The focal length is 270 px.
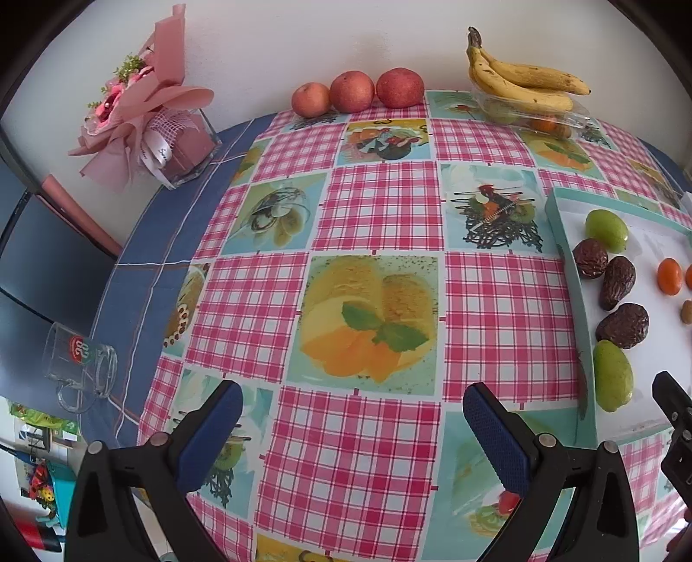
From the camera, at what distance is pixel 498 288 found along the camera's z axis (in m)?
0.19

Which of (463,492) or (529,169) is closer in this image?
(463,492)

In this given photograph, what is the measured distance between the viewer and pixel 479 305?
19.0 cm

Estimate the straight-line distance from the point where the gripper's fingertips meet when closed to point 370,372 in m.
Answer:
0.06

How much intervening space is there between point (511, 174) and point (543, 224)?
72 millimetres

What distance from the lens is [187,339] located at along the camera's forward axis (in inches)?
9.66

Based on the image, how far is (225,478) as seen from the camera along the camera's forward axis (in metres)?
0.17

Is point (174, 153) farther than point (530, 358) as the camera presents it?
Yes

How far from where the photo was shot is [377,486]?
15.2 cm

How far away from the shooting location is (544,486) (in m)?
0.04

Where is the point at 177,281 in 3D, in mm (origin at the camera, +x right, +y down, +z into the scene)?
(-221, -30, 288)

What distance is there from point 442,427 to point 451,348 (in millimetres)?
58

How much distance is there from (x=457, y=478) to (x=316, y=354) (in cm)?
14.3

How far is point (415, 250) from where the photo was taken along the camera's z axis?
8.80 inches

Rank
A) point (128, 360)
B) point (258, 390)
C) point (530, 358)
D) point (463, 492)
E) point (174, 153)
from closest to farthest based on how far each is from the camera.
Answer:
point (463, 492)
point (530, 358)
point (258, 390)
point (128, 360)
point (174, 153)

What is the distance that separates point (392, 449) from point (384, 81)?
465 millimetres

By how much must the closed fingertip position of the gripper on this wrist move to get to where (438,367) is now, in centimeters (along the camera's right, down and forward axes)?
(6.3, 1.0, 5.0)

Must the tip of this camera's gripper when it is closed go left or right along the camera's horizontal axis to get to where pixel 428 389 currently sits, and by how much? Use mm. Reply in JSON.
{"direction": "right", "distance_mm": 55}

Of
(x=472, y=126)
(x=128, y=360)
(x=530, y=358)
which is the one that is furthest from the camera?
(x=472, y=126)

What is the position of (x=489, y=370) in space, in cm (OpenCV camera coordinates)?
(10.0, 4.7, 16.9)

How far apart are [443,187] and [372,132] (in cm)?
14.5

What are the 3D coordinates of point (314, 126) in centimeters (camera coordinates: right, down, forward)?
(-5.8, -28.9, 35.7)

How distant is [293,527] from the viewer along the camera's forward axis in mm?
144

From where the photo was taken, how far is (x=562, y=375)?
14.9cm

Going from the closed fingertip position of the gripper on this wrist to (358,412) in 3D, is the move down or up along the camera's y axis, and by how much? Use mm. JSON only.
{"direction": "down", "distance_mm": 43}

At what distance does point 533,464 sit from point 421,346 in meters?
0.14
